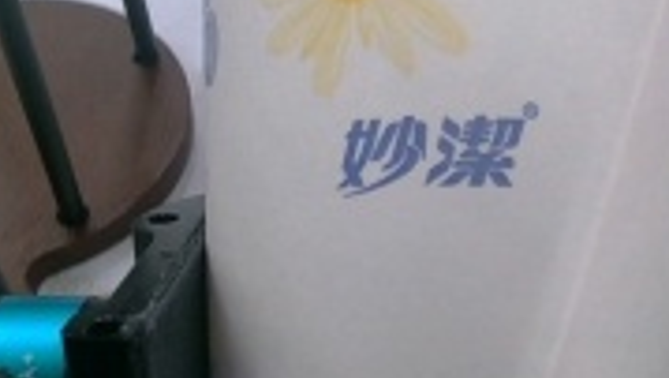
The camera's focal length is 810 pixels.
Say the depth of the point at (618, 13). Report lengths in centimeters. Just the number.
6.3
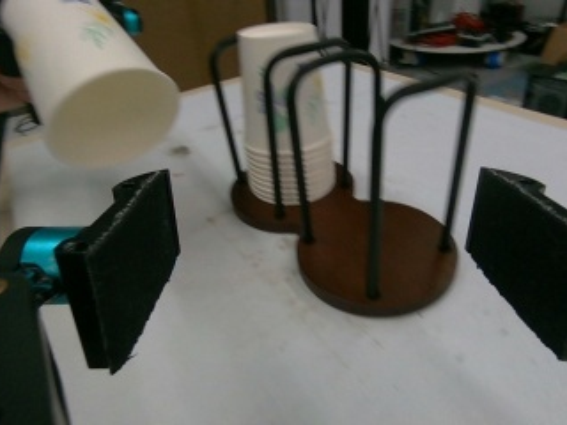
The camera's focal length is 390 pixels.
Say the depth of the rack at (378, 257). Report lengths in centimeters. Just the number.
20.7
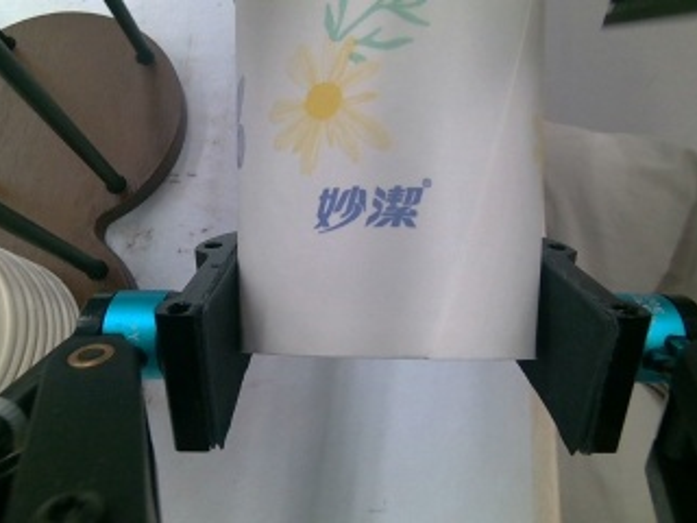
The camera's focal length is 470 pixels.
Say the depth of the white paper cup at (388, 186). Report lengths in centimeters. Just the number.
5.8
